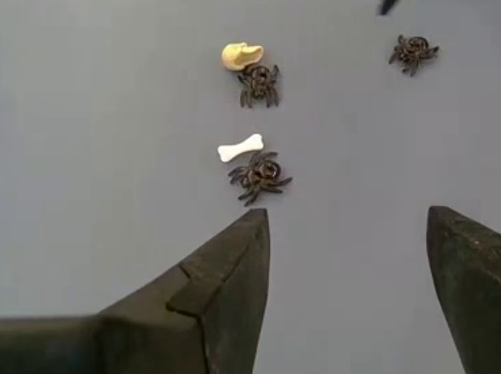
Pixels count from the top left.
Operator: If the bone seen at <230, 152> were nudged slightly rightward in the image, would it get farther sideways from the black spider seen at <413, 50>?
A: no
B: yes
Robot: A
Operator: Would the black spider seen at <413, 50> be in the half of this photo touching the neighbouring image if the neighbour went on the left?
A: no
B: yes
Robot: A
